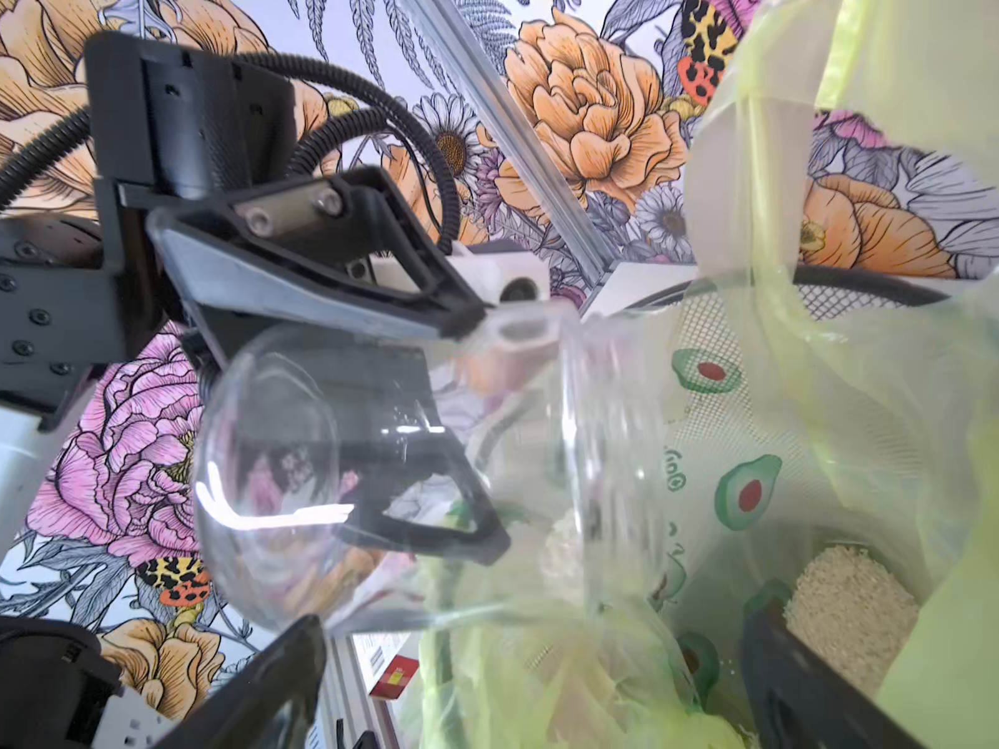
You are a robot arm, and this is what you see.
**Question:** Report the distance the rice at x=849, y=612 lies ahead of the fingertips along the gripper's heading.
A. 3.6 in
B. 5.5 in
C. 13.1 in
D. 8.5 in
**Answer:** B.

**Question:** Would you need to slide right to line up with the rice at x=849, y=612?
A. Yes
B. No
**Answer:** A.

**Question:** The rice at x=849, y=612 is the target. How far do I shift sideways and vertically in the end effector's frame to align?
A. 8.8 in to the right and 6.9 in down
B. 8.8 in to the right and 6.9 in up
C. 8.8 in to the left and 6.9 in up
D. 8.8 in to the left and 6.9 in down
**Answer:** A.

